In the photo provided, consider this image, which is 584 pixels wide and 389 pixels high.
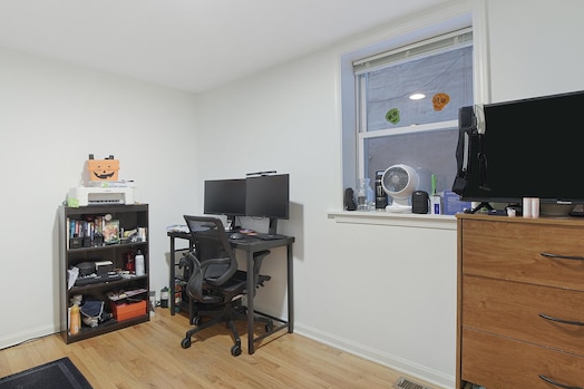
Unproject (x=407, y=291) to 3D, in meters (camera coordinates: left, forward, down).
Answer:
(-0.78, 2.30, 0.66)

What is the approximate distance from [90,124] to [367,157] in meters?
2.59

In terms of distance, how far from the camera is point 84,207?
2.75 meters

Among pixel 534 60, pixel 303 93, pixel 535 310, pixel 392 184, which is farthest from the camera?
pixel 303 93

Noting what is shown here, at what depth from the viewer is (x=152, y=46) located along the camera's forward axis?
2.63 m

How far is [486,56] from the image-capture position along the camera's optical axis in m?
1.98

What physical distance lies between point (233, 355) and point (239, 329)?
491 mm

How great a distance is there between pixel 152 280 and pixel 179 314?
0.54 metres

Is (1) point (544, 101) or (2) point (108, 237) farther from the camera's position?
(2) point (108, 237)

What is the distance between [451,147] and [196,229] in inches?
81.9

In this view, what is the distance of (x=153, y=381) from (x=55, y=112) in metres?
2.42

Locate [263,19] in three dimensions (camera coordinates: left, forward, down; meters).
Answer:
(0.20, 2.27, -1.20)

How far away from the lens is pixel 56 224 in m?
2.89

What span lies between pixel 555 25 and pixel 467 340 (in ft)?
5.53

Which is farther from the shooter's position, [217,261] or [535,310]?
[217,261]

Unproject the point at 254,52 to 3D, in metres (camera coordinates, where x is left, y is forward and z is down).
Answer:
(0.32, 2.81, -1.21)

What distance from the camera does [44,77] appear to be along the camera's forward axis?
2812 millimetres

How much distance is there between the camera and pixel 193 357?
8.10ft

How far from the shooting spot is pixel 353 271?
2585 mm

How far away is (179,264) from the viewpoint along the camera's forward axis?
3.35m

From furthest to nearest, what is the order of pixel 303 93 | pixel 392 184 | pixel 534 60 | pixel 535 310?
pixel 303 93, pixel 392 184, pixel 534 60, pixel 535 310

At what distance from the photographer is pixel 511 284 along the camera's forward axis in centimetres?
149

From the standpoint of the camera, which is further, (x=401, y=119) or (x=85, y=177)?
(x=85, y=177)
